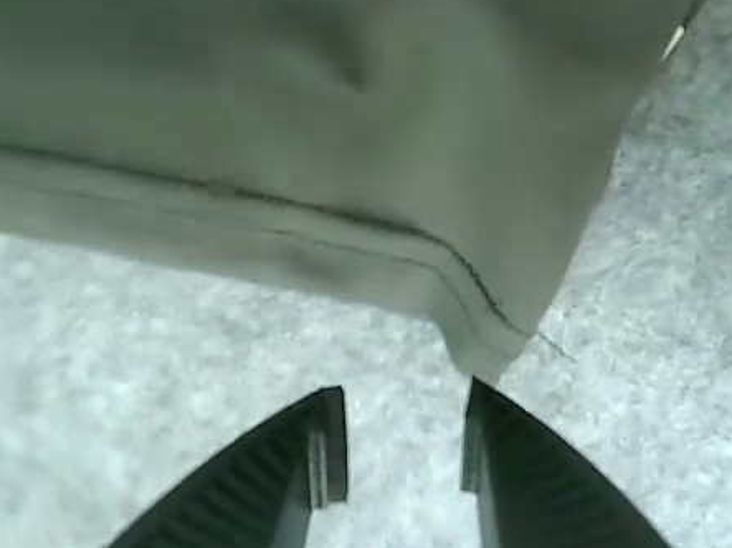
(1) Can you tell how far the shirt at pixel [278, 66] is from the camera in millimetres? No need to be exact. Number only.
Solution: 153
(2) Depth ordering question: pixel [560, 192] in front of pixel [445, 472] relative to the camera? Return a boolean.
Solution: true
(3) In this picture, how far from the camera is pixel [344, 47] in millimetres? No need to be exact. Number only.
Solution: 151
